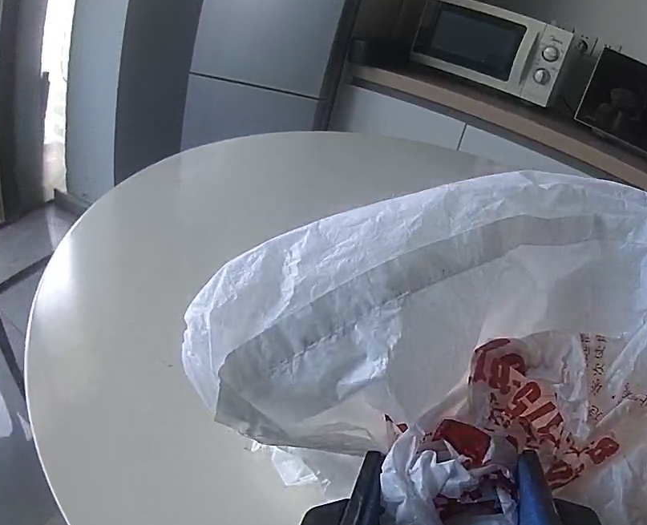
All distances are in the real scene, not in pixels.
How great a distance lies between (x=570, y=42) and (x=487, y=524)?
1.361 metres

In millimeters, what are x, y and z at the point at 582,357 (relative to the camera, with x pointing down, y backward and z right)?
(23, -111, 66)

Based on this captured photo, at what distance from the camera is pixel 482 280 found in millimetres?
122

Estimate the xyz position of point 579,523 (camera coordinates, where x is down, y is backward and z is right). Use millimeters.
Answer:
(50, -75, 47)

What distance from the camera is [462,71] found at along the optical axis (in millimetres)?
1326

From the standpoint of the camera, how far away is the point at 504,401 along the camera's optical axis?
0.113 m

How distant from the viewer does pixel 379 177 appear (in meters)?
0.564

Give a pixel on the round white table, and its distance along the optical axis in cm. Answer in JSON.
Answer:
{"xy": [123, 268], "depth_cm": 32.8}

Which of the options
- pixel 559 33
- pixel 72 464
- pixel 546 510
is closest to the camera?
pixel 546 510

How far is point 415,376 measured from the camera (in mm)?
119

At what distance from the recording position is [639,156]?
3.696 feet

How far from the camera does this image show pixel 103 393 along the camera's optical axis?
230 mm

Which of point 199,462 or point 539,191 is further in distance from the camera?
point 199,462

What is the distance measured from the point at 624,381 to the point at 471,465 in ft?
0.152

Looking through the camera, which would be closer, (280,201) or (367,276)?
(367,276)

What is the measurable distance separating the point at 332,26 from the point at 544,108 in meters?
0.656

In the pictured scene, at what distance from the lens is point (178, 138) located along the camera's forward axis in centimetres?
167.1

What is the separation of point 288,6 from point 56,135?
44.21 inches
